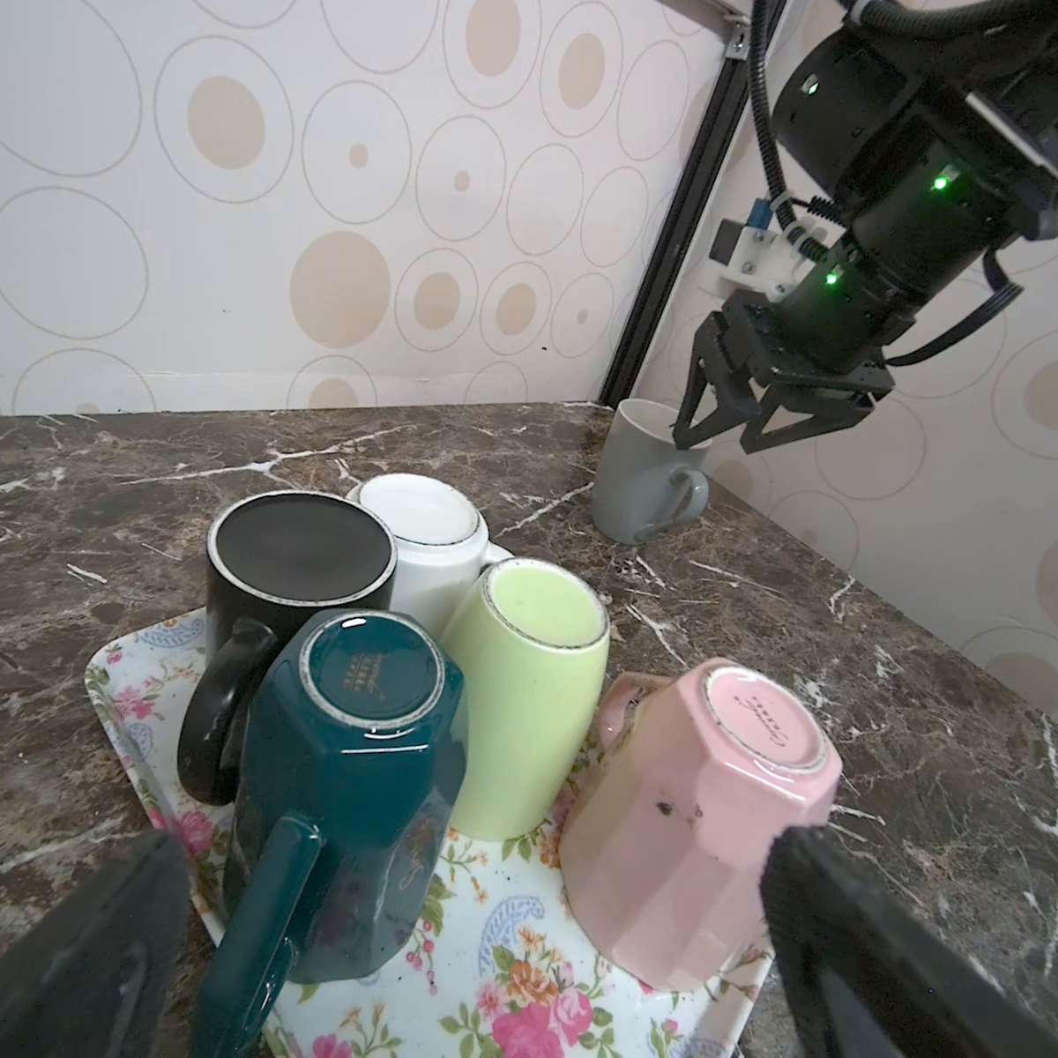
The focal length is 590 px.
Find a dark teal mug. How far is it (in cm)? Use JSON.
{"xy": [353, 765], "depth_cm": 16.9}
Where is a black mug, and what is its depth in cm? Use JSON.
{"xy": [300, 553], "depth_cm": 25.1}
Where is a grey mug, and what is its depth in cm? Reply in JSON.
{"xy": [652, 487], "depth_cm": 48.6}
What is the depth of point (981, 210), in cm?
26.7
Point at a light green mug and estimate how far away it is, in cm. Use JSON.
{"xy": [523, 637], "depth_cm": 23.2}
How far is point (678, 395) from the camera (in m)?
0.809
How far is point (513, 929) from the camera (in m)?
0.249
